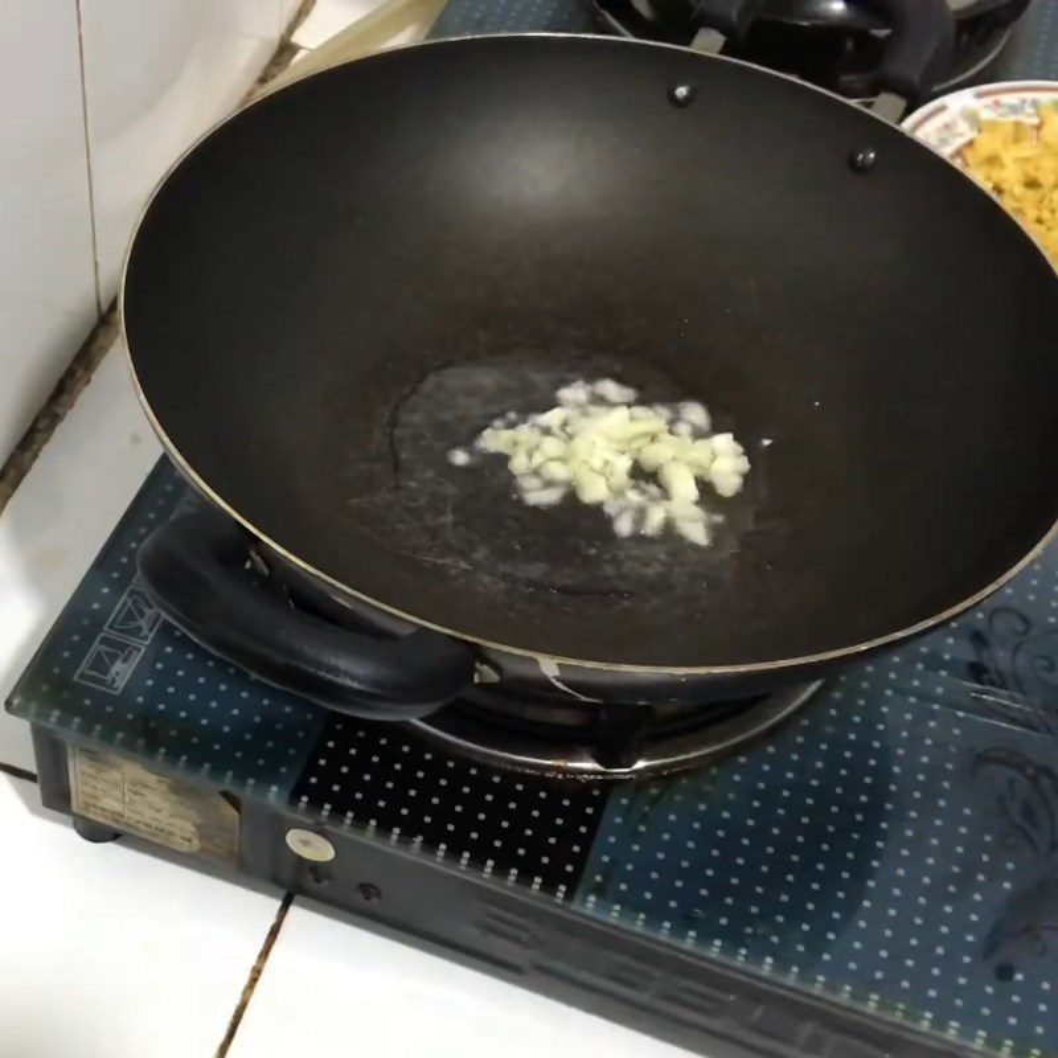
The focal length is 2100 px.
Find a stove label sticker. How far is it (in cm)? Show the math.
Location: (152, 806)
Edge pixels: (69, 770), (238, 841)
Size in pixels = √((238 − 69)² + (841 − 770)²) = 183 px
Real size ≈ 6.3 cm
Distance = focal length × real size / size in pixels = 2100 × 6.3 / 183 = 72.3 cm
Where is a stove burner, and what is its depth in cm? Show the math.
Location: (606, 734)
Edge pixels: (427, 734), (808, 698)
Size in pixels = √((808 − 427)² + (734 − 698)²) = 383 px
Real size ≈ 12.9 cm
Distance = focal length × real size / size in pixels = 2100 × 12.9 / 383 = 70.7 cm
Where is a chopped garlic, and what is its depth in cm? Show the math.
Location: (618, 458)
Edge pixels: (451, 450), (742, 479)
Size in pixels = √((742 − 451)² + (479 − 450)²) = 292 px
Real size ≈ 10.7 cm
Distance = focal length × real size / size in pixels = 2100 × 10.7 / 292 = 77.0 cm
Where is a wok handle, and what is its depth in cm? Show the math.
Location: (288, 634)
Edge pixels: (140, 554), (442, 702)
Size in pixels = √((442 − 140)² + (702 − 554)²) = 336 px
Real size ≈ 9.7 cm
Distance = focal length × real size / size in pixels = 2100 × 9.7 / 336 = 60.6 cm
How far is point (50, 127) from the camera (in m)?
0.775
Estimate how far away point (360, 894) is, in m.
0.724
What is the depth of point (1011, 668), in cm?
75.2
